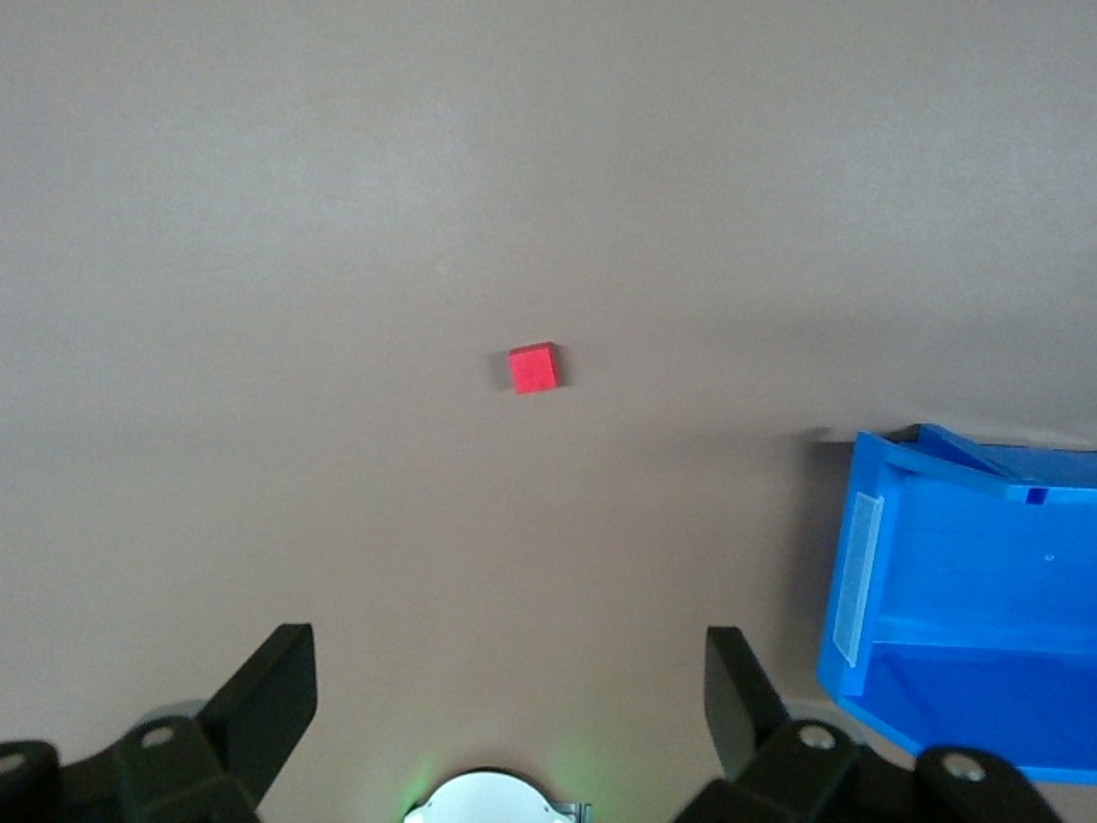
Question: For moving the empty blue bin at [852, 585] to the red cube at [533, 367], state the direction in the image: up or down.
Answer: up

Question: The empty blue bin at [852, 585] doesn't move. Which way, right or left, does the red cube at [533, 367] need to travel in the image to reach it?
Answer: right

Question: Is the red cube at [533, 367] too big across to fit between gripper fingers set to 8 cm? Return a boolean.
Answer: false

